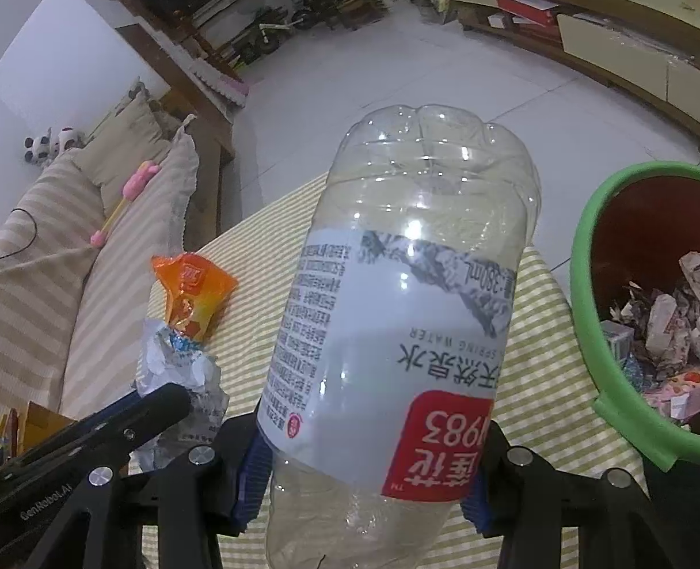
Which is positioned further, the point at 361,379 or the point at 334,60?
the point at 334,60

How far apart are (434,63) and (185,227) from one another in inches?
54.87

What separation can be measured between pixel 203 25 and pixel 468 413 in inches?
192.62

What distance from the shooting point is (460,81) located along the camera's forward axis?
4.255 ft

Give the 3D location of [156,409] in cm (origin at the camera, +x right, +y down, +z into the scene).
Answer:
(-8.8, 5.5, 13.5)

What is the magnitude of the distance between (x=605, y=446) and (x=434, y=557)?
0.141 meters

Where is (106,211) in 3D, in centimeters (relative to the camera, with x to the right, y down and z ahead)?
(-116.1, -36.1, 137.3)

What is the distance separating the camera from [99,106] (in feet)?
4.890

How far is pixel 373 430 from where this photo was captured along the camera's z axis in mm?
70

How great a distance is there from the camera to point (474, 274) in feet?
0.244

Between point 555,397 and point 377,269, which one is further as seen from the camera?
point 555,397

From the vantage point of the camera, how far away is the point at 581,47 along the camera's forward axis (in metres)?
0.858

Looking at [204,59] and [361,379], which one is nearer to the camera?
[361,379]

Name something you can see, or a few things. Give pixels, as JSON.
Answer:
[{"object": "empty clear plastic bottle", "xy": [399, 328]}]

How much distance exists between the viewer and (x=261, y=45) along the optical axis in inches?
137.21

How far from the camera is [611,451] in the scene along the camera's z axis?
0.168 metres

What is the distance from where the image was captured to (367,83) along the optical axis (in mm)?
1681

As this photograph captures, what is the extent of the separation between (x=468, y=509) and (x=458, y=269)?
0.195 feet
